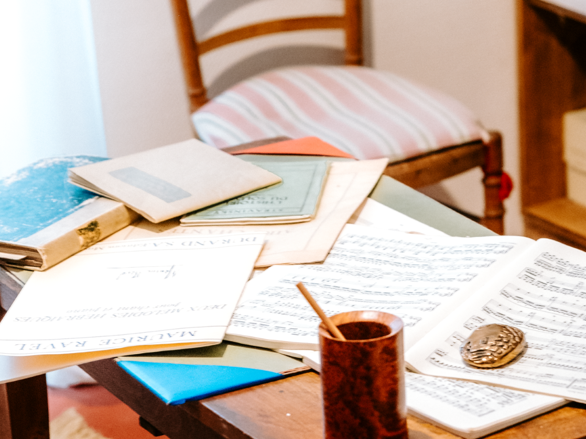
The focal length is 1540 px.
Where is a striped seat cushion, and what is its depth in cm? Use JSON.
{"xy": [339, 112], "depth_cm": 239.3}
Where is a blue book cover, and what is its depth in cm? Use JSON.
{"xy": [194, 380], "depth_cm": 123.3}
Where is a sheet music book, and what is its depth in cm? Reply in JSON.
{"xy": [503, 285], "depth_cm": 132.3}
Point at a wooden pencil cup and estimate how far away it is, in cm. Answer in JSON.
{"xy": [364, 384], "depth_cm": 111.8}
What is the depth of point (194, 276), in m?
1.389
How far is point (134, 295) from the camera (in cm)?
135.2
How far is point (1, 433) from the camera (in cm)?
165.7
